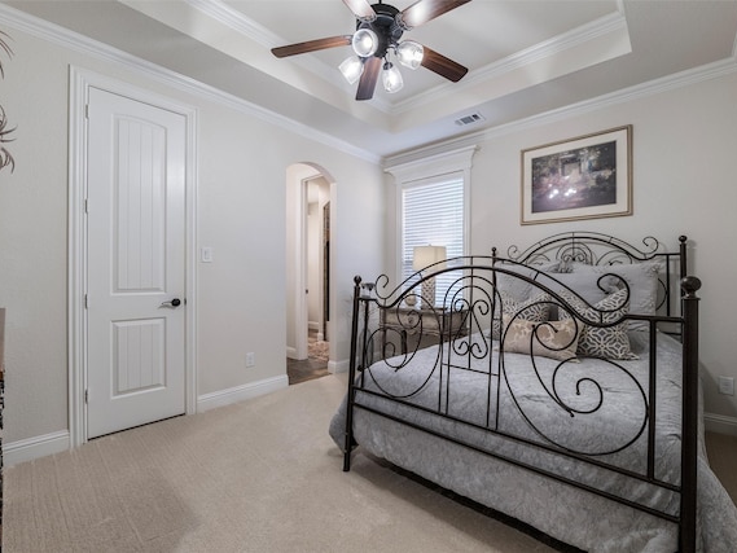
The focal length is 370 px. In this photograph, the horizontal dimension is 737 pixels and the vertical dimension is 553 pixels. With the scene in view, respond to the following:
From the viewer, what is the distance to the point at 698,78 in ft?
8.70

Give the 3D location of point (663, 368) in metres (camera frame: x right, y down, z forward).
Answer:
(1.56, 0.48, 1.91)

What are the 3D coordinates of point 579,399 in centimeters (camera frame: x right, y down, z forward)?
(88, 51, 152)

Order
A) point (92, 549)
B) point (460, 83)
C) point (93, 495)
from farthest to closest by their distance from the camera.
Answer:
point (460, 83)
point (93, 495)
point (92, 549)

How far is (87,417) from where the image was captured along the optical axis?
8.31ft

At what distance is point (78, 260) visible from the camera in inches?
98.5

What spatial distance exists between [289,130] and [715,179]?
3.52m

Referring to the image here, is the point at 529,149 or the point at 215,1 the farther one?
the point at 529,149

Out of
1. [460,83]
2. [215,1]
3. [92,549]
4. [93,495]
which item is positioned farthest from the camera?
[460,83]

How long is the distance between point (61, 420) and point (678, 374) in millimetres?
3586

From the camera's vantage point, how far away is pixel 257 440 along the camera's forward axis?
8.42 ft

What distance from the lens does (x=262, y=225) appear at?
3.51 metres

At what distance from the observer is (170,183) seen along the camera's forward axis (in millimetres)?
2922

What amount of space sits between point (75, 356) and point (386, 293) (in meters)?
3.20

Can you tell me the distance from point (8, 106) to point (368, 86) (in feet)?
6.97

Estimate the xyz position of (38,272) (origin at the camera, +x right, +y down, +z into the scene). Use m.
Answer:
(-2.02, -0.02, 2.36)

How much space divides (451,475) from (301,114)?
3221 millimetres

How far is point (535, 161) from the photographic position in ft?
11.4

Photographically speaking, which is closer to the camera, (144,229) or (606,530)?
(606,530)

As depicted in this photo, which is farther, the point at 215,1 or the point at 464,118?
the point at 464,118

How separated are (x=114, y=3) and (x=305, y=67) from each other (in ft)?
4.41

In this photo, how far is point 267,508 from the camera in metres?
1.84

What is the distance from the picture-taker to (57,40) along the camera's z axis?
240 centimetres
